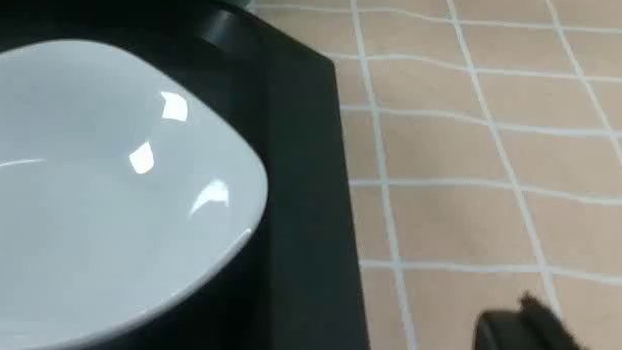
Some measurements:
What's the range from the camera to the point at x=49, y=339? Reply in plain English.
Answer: Measured from the camera, the point at x=49, y=339 is 22.8 cm away.
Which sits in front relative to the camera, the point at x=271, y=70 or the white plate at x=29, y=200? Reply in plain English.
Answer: Between the point at x=271, y=70 and the white plate at x=29, y=200, the lens is nearest to the white plate at x=29, y=200.
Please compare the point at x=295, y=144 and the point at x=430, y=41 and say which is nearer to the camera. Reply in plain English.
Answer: Between the point at x=430, y=41 and the point at x=295, y=144, the nearer to the camera turns out to be the point at x=295, y=144.
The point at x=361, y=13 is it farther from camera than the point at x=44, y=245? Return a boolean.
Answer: true
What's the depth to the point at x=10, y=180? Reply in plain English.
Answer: The point at x=10, y=180 lies at roughly 29.7 cm from the camera.
